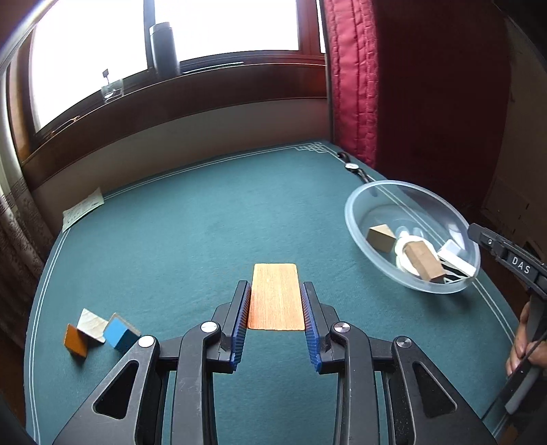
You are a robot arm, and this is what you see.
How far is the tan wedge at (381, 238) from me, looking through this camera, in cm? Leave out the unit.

24.5

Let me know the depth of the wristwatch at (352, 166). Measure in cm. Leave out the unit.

42.4

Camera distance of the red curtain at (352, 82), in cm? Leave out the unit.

37.0

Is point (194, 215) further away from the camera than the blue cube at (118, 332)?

yes

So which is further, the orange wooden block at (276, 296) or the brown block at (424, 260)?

brown block

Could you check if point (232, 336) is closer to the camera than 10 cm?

yes

